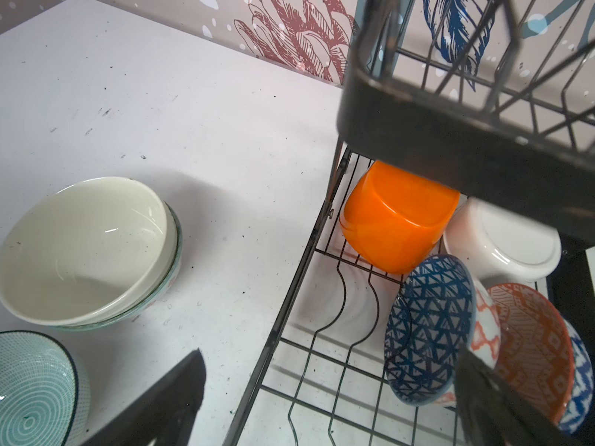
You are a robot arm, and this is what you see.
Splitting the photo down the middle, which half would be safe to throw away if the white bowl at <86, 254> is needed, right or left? right
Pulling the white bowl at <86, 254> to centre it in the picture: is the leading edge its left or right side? right
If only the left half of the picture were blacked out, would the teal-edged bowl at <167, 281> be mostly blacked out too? yes
